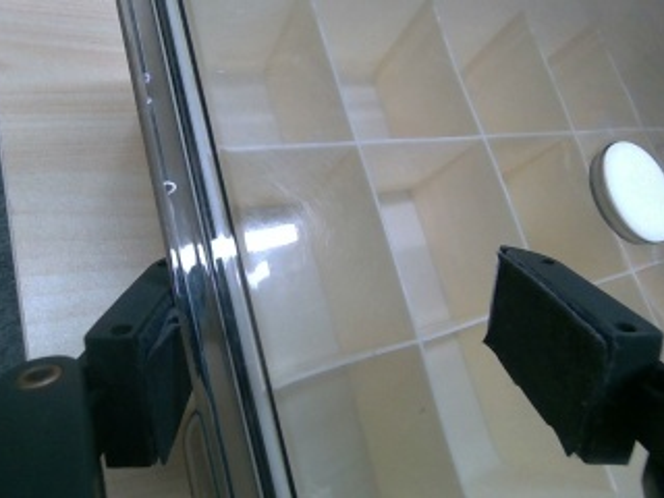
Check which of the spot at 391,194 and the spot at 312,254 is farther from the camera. The spot at 391,194 sits farther back.
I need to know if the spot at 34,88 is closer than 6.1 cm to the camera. nope
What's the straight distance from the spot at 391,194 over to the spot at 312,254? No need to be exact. Estimated: 5 cm.
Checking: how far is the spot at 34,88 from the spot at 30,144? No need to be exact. About 2 cm, straight-line.
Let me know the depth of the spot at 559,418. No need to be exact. Around 8 cm.
